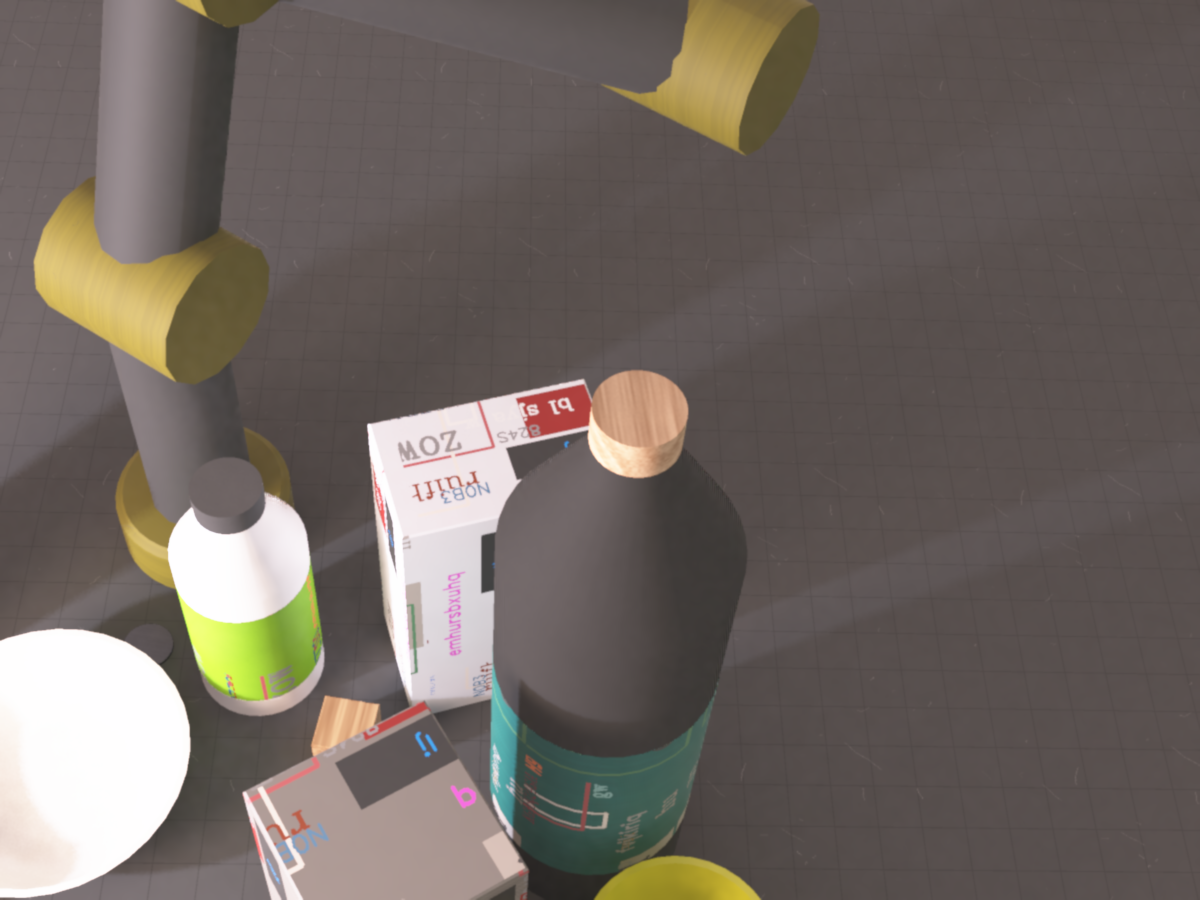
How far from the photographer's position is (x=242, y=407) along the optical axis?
2.924 ft

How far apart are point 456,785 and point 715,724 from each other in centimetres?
25.3

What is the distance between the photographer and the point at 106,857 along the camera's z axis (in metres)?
0.726

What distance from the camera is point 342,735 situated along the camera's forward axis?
75.6 cm

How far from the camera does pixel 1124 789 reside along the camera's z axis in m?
0.793

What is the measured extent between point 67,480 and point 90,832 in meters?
0.197

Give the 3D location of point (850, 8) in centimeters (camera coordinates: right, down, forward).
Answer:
(16.7, -29.5, 111.4)

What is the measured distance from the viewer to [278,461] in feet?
2.726

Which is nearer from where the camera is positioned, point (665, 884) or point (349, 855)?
point (349, 855)

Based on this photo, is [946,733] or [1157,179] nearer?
[946,733]

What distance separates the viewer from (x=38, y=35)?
3.445 ft

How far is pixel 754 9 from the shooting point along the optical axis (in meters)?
0.644

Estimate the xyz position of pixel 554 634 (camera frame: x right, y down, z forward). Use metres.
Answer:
(-0.015, 0.061, 0.556)

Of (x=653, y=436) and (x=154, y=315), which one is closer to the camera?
(x=653, y=436)

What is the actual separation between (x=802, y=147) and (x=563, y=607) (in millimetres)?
556

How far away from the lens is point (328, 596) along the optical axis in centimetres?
82.7

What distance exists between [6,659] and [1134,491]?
1.900 feet
